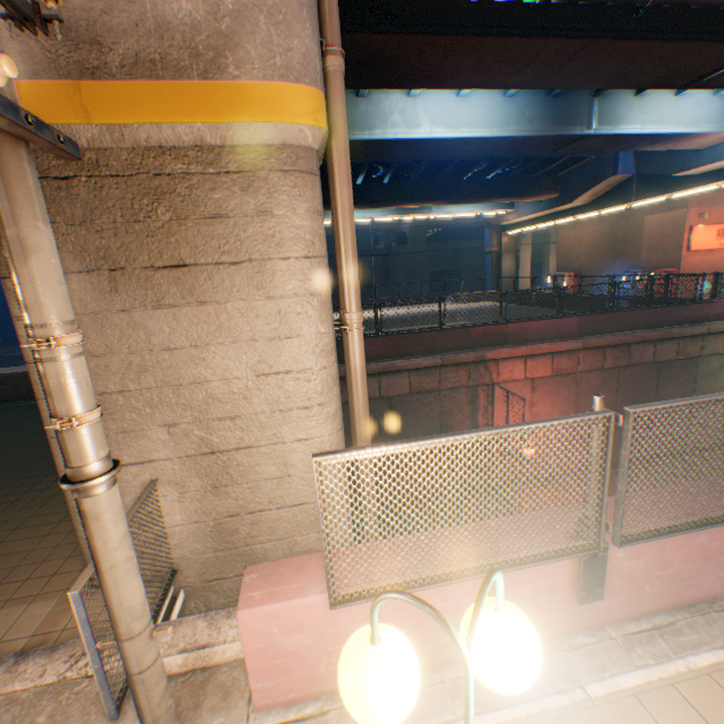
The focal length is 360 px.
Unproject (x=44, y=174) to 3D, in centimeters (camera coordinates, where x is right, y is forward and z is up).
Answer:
(-275, 314, 162)

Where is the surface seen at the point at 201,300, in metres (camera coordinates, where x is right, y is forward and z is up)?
(-1.58, 3.57, 0.61)

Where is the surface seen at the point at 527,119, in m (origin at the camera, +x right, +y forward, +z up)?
(5.97, 13.05, 8.75)

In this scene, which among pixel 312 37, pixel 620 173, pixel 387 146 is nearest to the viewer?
pixel 312 37

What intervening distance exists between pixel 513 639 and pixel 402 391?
12.7 metres

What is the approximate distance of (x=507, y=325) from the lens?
14.3 metres

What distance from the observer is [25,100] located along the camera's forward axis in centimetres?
296

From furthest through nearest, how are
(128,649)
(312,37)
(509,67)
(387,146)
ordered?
1. (387,146)
2. (509,67)
3. (312,37)
4. (128,649)

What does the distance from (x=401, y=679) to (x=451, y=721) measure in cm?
243

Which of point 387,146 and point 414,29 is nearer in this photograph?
point 414,29

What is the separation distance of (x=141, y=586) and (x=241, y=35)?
433 centimetres

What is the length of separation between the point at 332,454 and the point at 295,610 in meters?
1.41

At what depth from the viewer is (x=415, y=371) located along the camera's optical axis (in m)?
13.8

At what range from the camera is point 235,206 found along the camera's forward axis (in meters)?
3.45

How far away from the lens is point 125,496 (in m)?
3.86

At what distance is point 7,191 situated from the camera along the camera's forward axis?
1658 millimetres

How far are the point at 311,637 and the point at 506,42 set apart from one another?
1051 cm

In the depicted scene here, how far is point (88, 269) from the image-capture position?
335 cm

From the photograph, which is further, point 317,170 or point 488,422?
point 488,422

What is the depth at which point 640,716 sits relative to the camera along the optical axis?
271cm

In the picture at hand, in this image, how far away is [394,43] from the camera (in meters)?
7.25

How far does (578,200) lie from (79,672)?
30.1 metres

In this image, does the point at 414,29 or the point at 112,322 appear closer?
the point at 112,322
